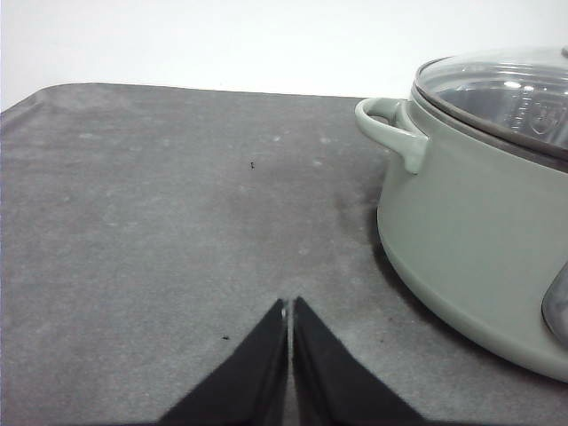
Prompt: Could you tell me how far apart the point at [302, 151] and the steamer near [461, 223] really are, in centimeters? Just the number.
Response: 32

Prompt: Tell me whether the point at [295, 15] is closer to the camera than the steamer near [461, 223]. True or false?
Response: false

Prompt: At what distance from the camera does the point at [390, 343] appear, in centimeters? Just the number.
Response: 26

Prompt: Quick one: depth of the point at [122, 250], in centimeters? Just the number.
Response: 33

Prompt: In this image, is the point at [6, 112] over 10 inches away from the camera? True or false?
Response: true

